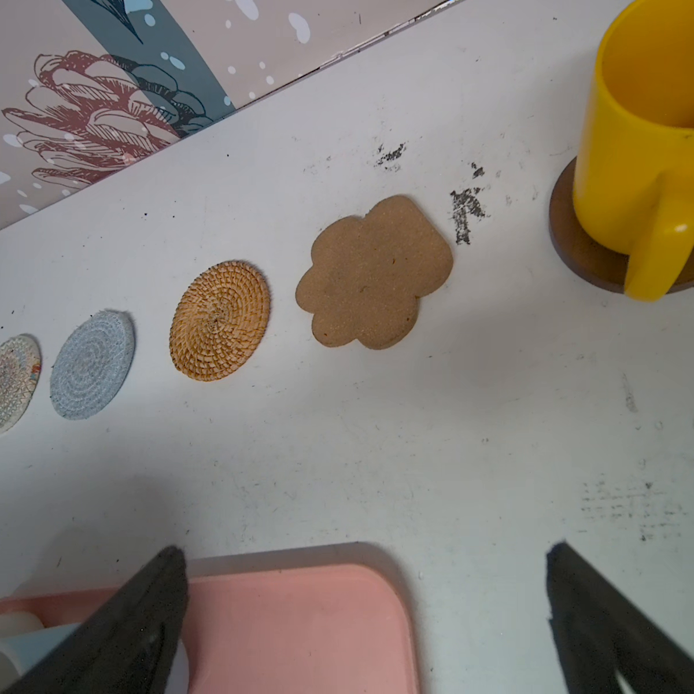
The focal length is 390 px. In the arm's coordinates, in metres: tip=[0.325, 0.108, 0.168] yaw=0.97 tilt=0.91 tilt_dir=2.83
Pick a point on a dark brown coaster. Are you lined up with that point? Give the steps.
Dark brown coaster: at (588, 258)
Going straight down, the gripper lands at: (457, 538)
Error right in the picture ≈ 0.095 m
Error up in the picture ≈ 0.151 m
Picture right, in the arm's axes = (cos(yaw), sin(yaw)) = (cos(0.97), sin(0.97)) = (0.565, 0.825)
Picture up, in the arm's axes = (-sin(yaw), cos(yaw)) = (-0.825, 0.565)
Move = error right · picture right + error up · picture up = 0.095 · (0.565, 0.825) + 0.151 · (-0.825, 0.565) = (-0.071, 0.164) m
Target = tip + move = (0.325, 0.108) + (-0.071, 0.164) = (0.254, 0.272) m
Length of the move = √((-0.071)² + 0.164²) = 0.179 m
Lined up (within 0.02 m)? 0.179 ≥ 0.02, so no
